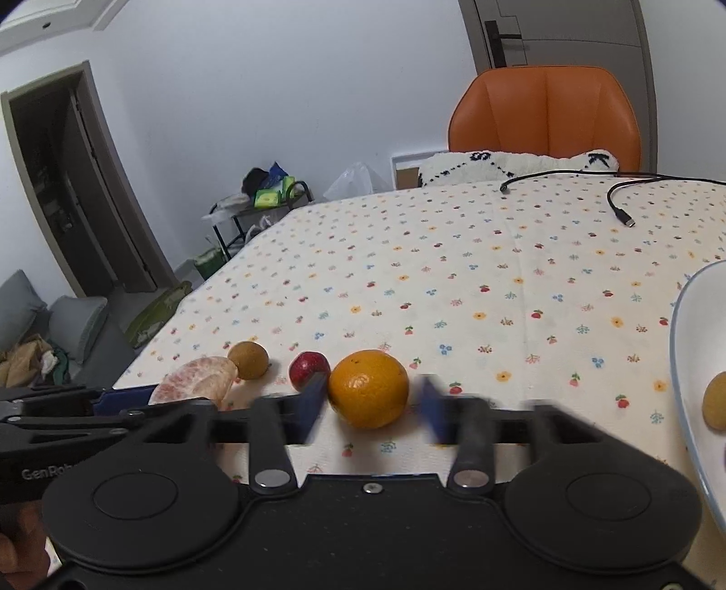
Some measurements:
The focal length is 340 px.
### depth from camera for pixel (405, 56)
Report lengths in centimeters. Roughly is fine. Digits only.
127

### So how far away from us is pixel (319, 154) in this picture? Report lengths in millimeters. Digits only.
1700

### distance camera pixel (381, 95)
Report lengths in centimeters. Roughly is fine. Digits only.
142

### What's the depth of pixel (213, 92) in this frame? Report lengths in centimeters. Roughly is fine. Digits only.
158

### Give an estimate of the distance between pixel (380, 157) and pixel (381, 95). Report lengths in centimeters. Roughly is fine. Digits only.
33

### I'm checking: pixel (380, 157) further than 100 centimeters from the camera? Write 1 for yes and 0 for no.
1

